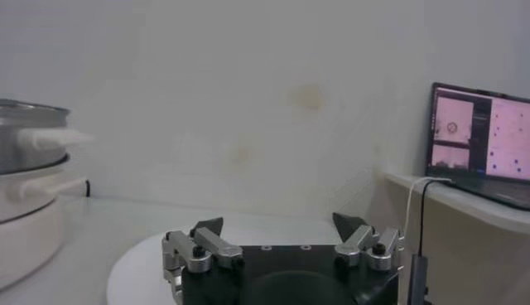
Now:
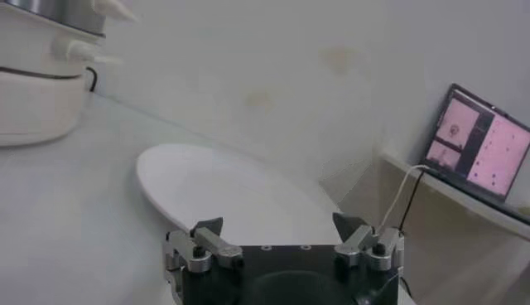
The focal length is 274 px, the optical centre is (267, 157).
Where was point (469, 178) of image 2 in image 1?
[488, 172]
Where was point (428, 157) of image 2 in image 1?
[434, 164]
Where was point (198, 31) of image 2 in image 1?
[169, 114]
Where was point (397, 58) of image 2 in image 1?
[367, 77]
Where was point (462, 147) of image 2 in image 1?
[467, 142]
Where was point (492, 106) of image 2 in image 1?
[484, 92]
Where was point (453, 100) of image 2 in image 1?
[439, 99]
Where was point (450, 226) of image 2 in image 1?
[487, 229]
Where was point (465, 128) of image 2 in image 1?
[464, 122]
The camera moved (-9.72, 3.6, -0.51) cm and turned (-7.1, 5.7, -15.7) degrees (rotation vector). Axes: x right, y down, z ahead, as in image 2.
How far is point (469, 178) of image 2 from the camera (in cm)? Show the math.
Same point in image 1: (488, 172)
Lens distortion: small
Without the rotation = (488, 172) rotated by (7.1, -5.7, 15.7) degrees = (438, 190)
Disparity in x = 438 - 469 = -31 px
Pixels from centre = 438 - 267 = 171 px
Depth = (focal length · move right - pixels from centre · move ahead) / disparity = (274 · (-9.72) - 171 · (-0.51)) / (-31) = (-2663.28 - (-87.21)) / (-31) = -2576.07 / (-31) = 83.1 cm
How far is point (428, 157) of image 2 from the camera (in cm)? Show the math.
Same point in image 1: (434, 164)
Lens distortion: small
Without the rotation = (434, 164) rotated by (7.1, -5.7, 15.7) degrees = (395, 170)
Disparity in x = 395 - 428 = -33 px
Pixels from centre = 395 - 267 = 128 px
Depth = (focal length · move right - pixels from centre · move ahead) / disparity = (274 · (-9.72) - 128 · (-0.51)) / (-33) = (-2663.28 - (-65.28)) / (-33) = -2598 / (-33) = 78.7 cm
